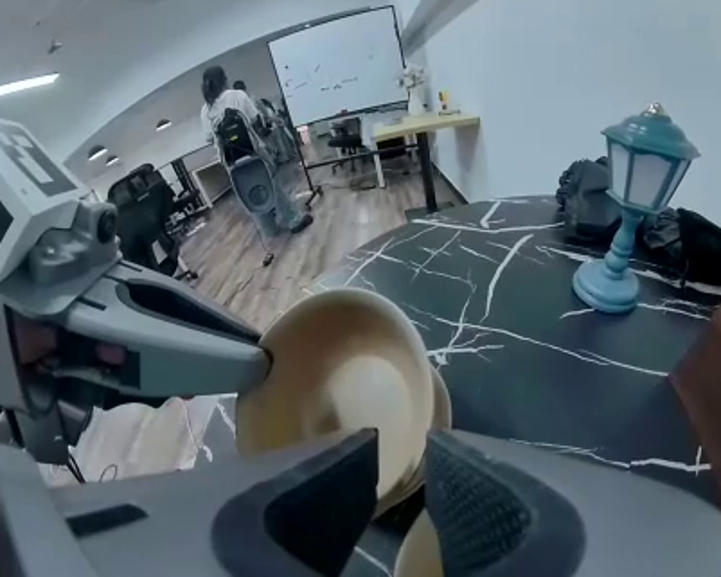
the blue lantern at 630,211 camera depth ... 157 mm
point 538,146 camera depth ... 788 mm
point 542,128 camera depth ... 735 mm
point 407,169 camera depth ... 2985 mm
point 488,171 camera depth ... 1320 mm
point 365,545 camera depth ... 133 mm
